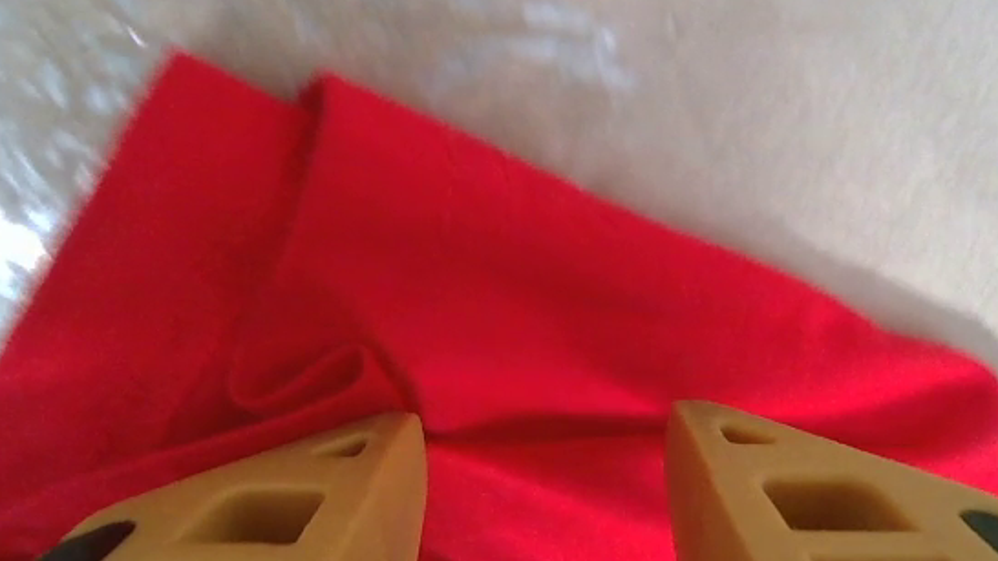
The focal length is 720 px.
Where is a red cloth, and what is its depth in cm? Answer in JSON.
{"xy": [280, 271], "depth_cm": 8.4}
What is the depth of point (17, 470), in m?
0.083
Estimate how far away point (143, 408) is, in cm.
8.5
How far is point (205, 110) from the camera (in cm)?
7.8
